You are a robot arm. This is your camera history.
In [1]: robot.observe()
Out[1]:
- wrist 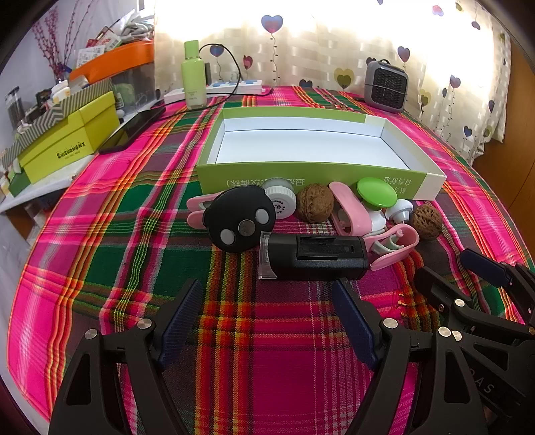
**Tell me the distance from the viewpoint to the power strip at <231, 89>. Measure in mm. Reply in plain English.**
It's about 401 mm away.

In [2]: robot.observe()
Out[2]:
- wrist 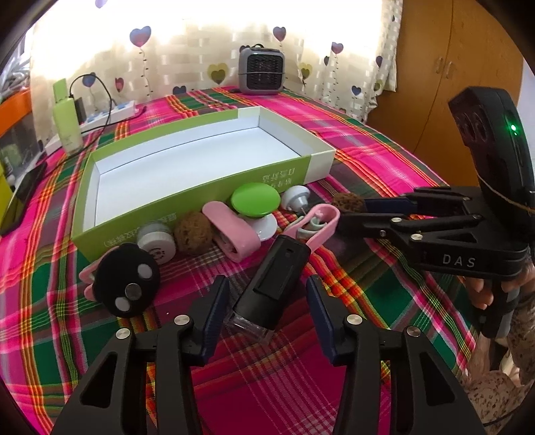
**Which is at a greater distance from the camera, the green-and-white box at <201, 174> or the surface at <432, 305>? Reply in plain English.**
It would be the green-and-white box at <201, 174>.

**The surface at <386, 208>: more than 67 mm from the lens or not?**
Yes.

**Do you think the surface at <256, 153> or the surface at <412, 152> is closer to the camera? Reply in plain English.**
Should be the surface at <256, 153>.

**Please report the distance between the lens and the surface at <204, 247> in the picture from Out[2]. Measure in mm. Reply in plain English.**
I'd estimate 128 mm.

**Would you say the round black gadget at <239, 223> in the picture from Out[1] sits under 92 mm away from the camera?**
No.

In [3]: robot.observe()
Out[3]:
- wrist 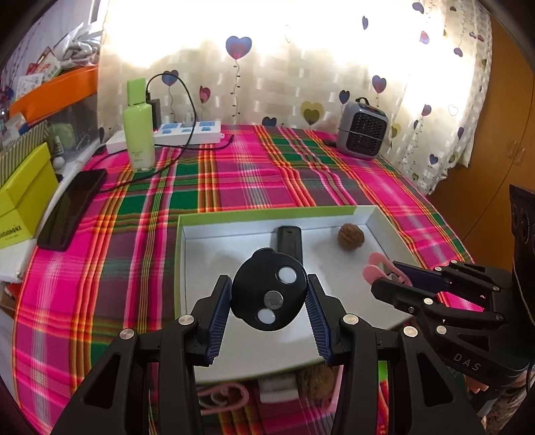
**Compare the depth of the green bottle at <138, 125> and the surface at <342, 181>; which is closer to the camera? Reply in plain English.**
The green bottle at <138, 125>, I think.

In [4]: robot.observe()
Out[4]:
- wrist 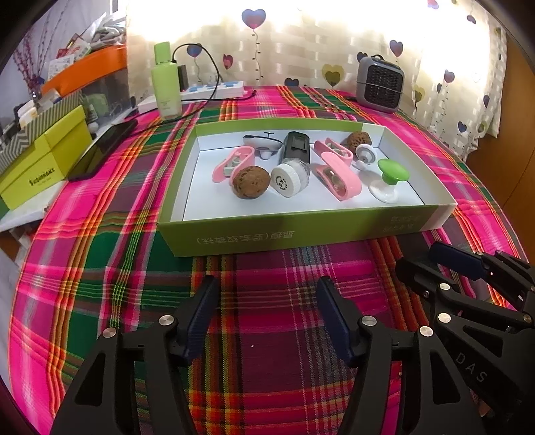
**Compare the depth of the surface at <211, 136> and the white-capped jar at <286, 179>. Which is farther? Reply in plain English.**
Farther: the surface at <211, 136>

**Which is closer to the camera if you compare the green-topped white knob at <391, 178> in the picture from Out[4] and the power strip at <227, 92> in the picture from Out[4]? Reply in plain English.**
Should be the green-topped white knob.

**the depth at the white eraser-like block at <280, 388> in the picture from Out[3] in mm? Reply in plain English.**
I'd estimate 105 mm.

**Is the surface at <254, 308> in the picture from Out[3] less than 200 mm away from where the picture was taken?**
Yes.

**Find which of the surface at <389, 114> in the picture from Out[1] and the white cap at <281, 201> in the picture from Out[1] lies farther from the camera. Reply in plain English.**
The surface at <389, 114> in the picture from Out[1] is the more distant one.

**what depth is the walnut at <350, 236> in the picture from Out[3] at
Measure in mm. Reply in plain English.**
It's 219 mm away.

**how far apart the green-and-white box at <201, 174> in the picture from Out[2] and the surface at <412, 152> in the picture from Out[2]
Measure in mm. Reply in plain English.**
approx 1057 mm

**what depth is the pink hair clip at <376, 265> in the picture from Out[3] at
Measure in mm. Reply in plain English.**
Approximately 151 mm.

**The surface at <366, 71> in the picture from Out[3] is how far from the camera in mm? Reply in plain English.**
Close to 459 mm.

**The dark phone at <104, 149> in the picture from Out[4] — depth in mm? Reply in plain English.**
That's 233 mm.

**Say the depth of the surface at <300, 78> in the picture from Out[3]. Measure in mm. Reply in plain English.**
444 mm.

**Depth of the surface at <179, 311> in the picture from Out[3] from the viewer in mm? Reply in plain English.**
Maybe 127 mm.

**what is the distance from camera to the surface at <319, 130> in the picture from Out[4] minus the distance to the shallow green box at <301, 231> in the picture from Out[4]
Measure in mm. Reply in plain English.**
It's 90 mm farther away.

